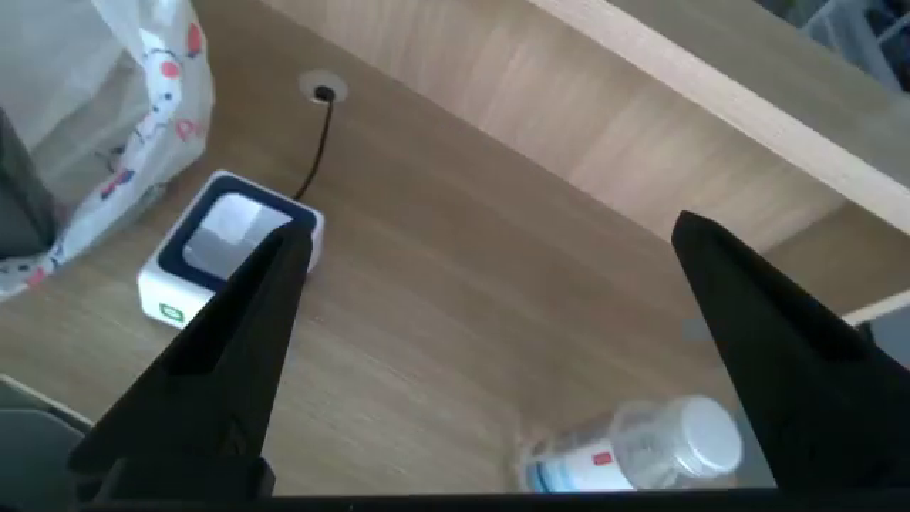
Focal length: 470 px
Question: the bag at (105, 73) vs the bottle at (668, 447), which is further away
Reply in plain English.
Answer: I think the bag.

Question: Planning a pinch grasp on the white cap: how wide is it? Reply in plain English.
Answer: My estimate is 3.1 cm.

